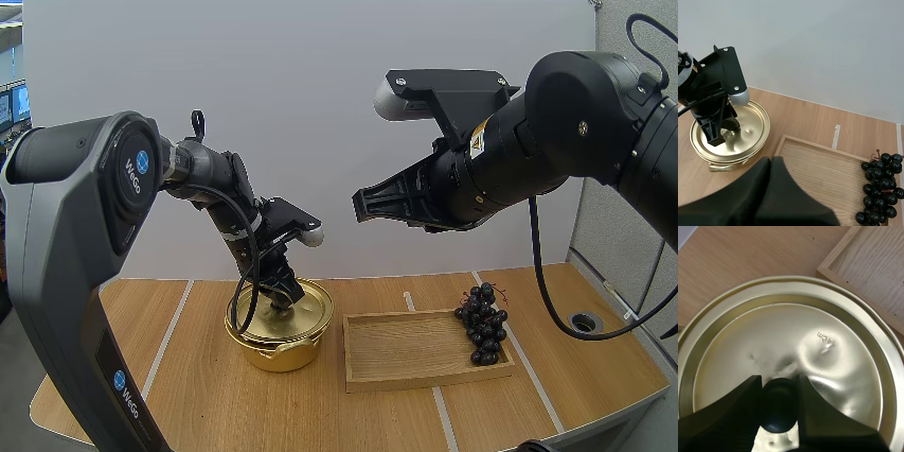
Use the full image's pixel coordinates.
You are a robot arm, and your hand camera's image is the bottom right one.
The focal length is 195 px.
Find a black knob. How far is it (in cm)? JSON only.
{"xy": [779, 407], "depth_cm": 11.5}
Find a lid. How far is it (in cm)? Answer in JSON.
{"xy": [836, 366], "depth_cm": 13.5}
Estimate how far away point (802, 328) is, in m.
0.137
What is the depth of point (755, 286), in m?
0.135
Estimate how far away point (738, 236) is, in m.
0.220
